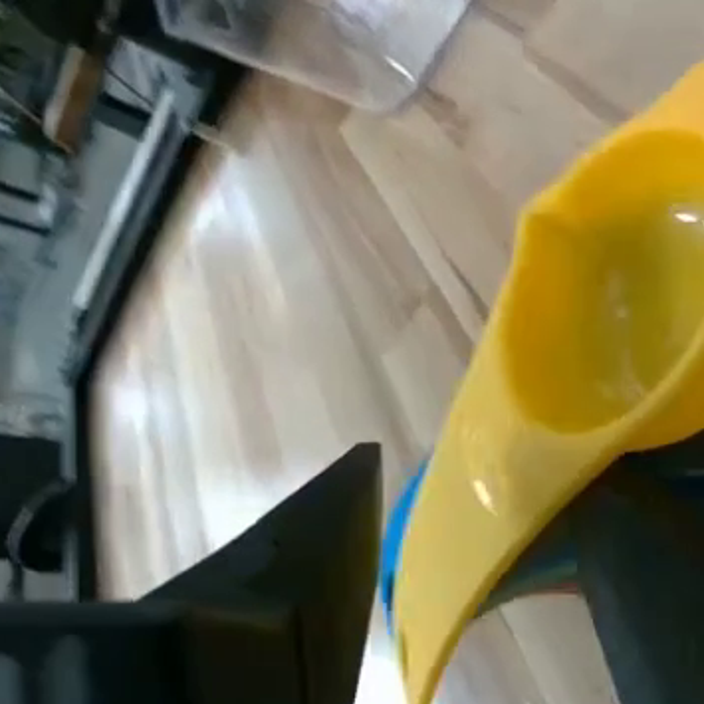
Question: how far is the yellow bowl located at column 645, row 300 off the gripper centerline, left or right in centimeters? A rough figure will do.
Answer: right by 3 centimetres

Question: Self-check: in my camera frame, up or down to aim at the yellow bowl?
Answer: up

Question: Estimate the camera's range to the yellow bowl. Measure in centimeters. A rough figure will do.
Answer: roughly 11 centimetres

